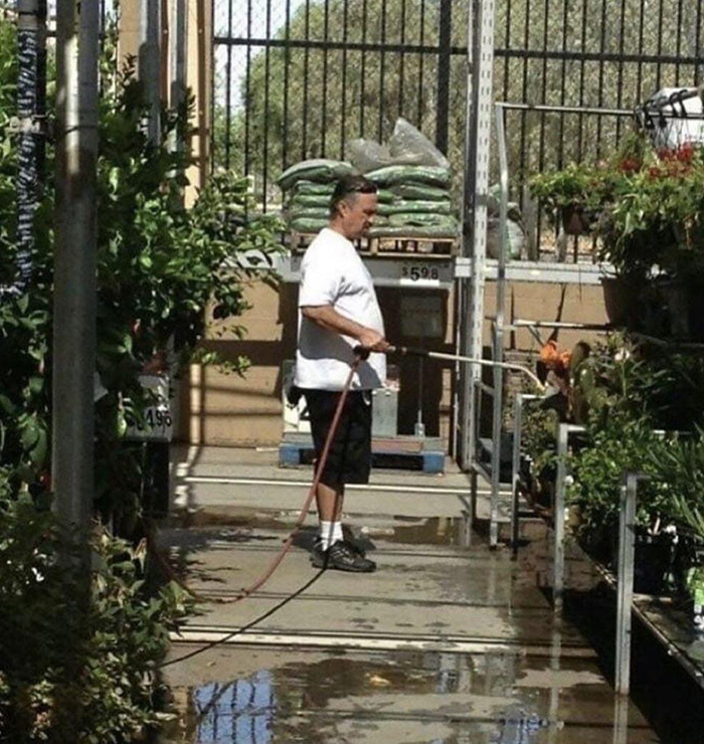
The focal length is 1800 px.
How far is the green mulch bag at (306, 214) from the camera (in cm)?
1213.3
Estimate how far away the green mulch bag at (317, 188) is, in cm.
1220.3
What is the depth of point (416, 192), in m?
12.14
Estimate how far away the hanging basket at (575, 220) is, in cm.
889.1
